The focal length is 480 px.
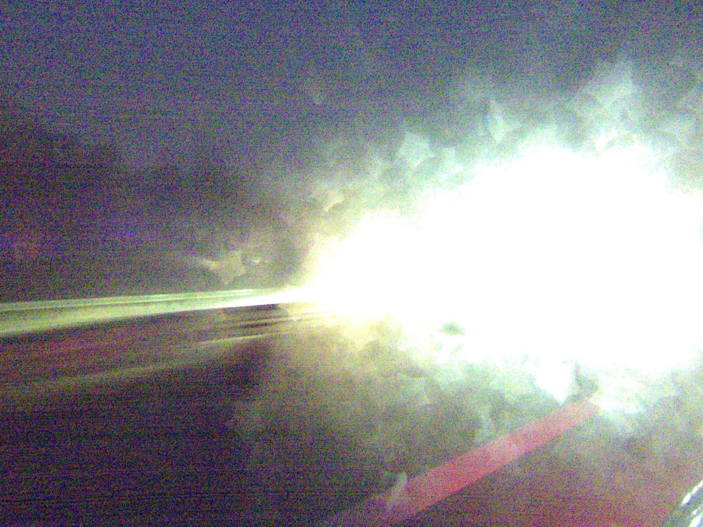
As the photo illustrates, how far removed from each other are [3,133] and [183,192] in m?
11.6

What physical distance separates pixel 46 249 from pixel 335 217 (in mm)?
30854

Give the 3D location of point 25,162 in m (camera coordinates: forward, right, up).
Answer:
(21.46, -15.34, 4.56)

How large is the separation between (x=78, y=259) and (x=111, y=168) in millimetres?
10105

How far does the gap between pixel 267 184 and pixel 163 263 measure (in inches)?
443

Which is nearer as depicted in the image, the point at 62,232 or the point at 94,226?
the point at 94,226

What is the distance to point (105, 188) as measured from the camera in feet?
88.5

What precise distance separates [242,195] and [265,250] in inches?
274

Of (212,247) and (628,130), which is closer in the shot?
(628,130)

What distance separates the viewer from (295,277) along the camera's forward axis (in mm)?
39286

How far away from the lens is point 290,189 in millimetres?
48760

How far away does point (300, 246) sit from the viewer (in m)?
42.0

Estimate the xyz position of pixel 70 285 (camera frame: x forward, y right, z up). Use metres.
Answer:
(24.70, -15.03, -1.12)

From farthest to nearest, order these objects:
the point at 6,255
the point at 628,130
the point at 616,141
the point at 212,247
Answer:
the point at 212,247, the point at 6,255, the point at 616,141, the point at 628,130

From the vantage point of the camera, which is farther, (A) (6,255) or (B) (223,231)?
(B) (223,231)

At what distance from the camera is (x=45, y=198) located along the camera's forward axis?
77.8 ft

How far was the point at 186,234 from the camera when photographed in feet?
106

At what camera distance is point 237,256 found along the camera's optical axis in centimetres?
3963

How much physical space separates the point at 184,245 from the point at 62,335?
2962cm

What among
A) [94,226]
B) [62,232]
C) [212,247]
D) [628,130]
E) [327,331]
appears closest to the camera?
[628,130]

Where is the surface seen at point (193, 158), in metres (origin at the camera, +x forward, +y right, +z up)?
(31.55, -10.65, 6.79)

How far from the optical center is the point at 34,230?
23.2 m

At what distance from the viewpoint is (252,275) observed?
38.0 metres
